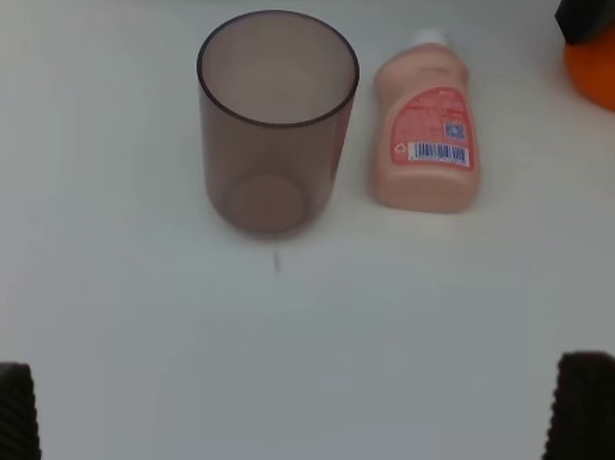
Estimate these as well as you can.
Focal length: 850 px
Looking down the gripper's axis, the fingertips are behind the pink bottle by 28.0 cm.
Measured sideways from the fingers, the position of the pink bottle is 7.4 cm right.
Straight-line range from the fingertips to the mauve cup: 26.4 cm.
